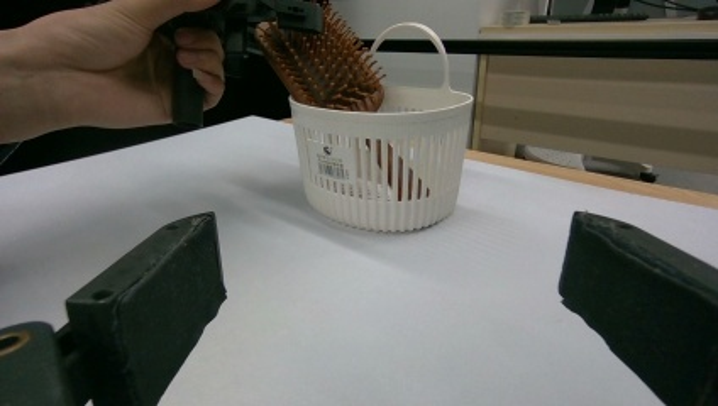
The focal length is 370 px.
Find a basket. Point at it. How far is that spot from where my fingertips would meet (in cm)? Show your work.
Where the fingertips would meet: at (387, 224), depth ≈ 11.2 cm
Basket: at (385, 159), depth ≈ 27.3 cm
Forward = object depth - fingertip depth = 27.3 - 11.2 = 16.1 cm
Right of the fingertips ≈ 1.1 cm
Down from the fingertips ≈ -3.8 cm
Total distance = sqrt(forward^2 + right^2 + down^2) = sqrt(16.1^2 + 1.1^2 + (-3.8)^2) = 16.6 cm
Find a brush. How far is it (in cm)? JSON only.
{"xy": [327, 65], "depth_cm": 33.8}
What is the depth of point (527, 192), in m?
0.373
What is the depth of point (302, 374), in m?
0.187
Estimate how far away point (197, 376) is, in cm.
18.7
